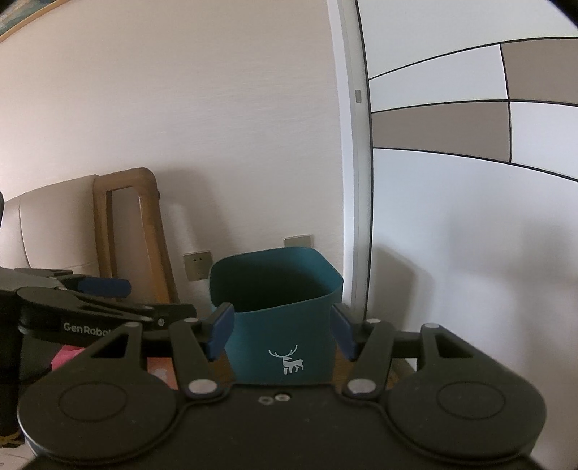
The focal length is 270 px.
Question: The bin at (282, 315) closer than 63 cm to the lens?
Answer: Yes

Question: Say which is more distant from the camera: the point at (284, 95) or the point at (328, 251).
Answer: The point at (328, 251)

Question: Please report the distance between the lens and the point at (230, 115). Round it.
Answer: 61 cm

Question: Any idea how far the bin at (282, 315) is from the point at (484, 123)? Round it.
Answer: 44 cm

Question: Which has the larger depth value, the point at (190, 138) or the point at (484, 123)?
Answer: The point at (190, 138)

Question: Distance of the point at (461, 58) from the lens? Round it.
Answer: 31 cm

